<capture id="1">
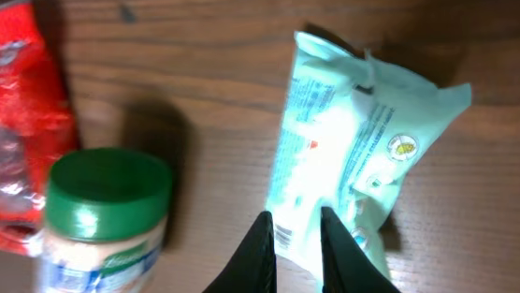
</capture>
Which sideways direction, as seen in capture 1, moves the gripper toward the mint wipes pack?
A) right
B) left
A
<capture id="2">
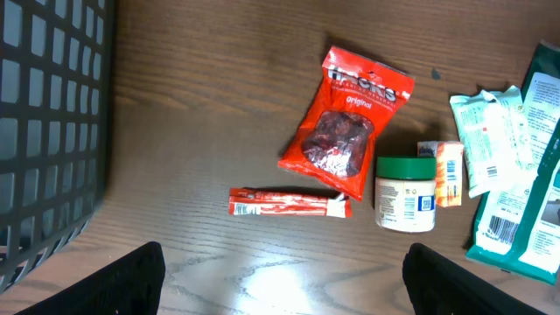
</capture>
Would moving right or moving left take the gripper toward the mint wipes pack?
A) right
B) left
A
